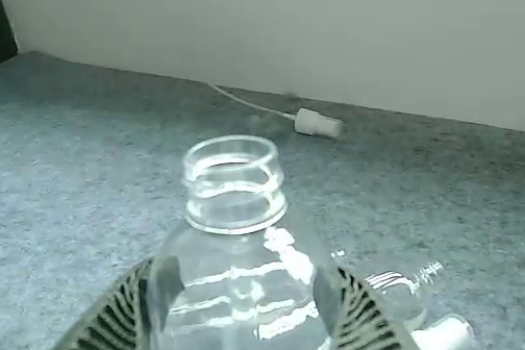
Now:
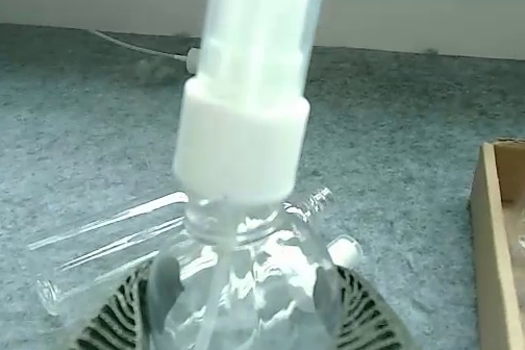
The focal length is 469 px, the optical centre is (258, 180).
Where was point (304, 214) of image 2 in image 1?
[413, 285]
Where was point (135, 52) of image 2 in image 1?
[246, 107]
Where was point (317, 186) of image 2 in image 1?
[426, 260]
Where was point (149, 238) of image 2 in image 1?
hidden
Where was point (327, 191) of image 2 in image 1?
[439, 265]
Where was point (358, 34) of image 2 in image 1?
[469, 108]
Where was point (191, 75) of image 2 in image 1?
[298, 133]
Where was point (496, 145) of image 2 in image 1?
out of view
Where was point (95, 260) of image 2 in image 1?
hidden
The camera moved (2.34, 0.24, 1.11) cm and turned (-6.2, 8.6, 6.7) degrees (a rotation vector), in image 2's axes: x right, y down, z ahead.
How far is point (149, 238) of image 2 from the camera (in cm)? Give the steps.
Same point in image 1: hidden, so can't triangulate
Estimated depth ~ 27.6 cm
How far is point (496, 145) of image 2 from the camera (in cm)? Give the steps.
Same point in image 1: out of view, so can't triangulate
Estimated depth ~ 25.5 cm
